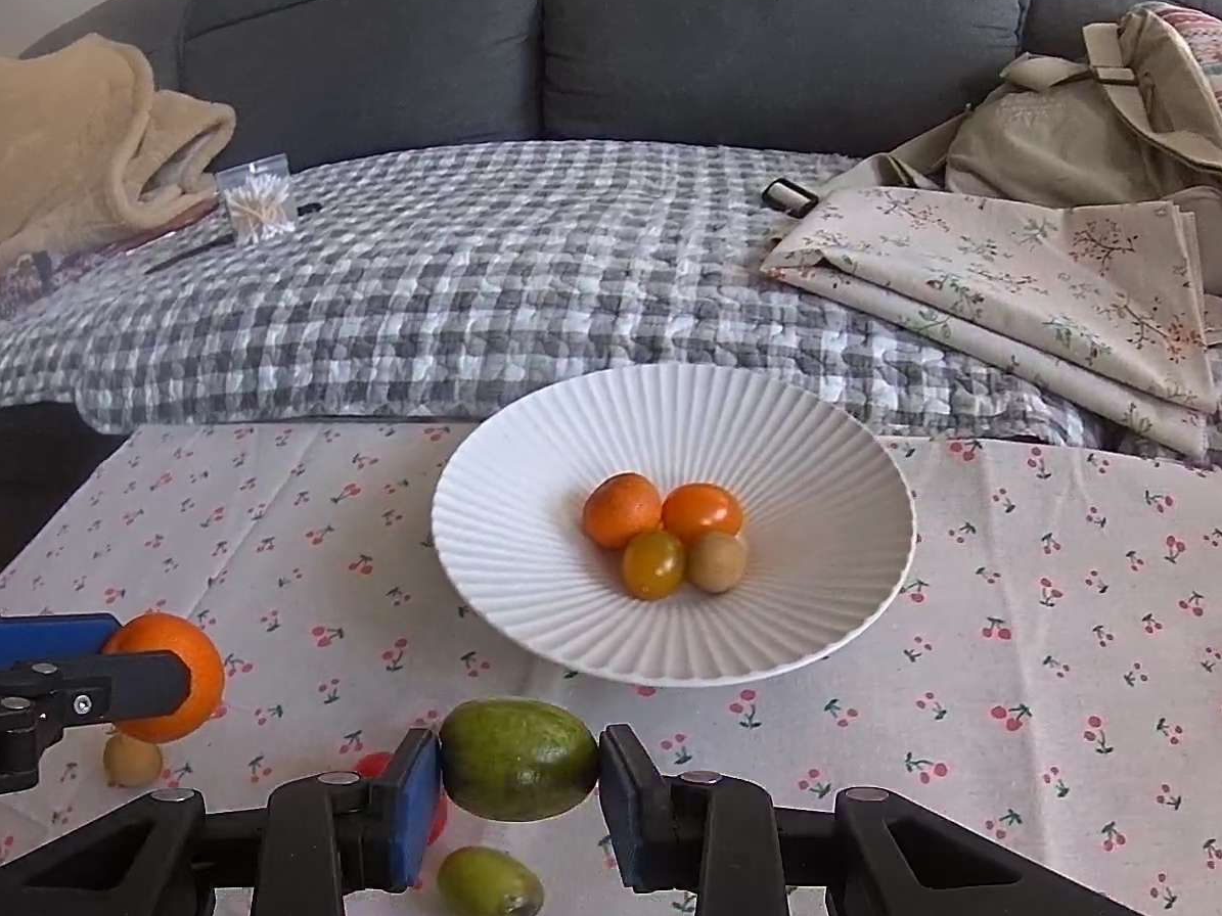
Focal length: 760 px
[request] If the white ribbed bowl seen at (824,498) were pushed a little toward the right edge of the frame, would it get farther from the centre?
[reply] yes
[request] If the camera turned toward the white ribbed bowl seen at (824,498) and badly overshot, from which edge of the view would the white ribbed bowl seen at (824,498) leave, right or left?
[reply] left
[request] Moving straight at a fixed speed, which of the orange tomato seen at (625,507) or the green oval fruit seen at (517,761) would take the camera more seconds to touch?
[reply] the orange tomato
